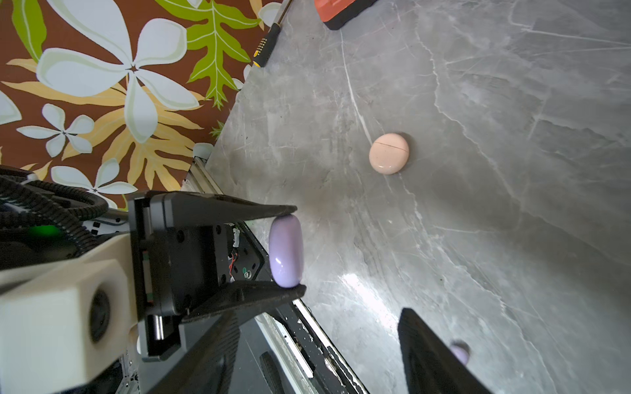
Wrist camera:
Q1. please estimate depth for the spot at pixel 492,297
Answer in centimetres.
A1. About 21.2 cm

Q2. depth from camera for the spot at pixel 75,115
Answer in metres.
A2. About 0.436 m

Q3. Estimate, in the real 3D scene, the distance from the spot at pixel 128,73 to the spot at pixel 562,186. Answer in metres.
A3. About 0.701 m

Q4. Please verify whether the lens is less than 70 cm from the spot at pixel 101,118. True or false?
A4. True

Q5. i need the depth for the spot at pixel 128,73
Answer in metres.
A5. About 0.459 m

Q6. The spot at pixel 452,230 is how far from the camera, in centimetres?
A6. About 24.0 cm

